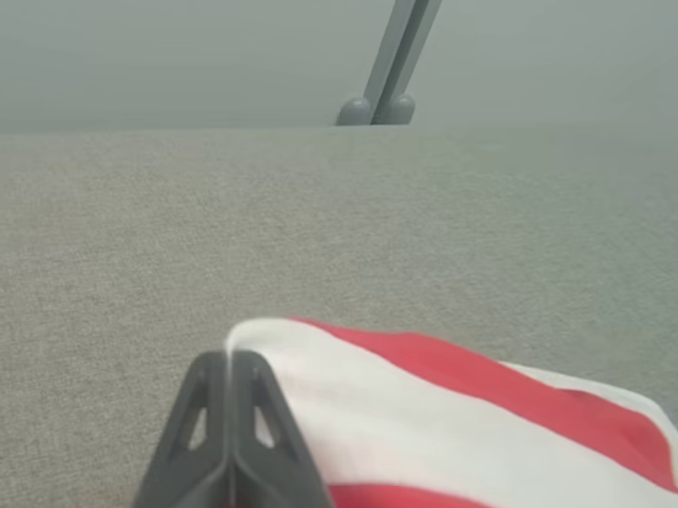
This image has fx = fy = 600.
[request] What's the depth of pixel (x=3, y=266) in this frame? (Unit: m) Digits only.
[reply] 0.22
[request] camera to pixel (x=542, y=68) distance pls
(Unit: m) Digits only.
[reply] 0.89
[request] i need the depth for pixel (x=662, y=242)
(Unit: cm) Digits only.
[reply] 40
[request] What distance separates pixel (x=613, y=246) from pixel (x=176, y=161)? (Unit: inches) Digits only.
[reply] 10
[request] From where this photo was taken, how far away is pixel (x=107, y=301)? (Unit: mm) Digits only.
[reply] 225
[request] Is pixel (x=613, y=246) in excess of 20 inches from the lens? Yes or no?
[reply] No
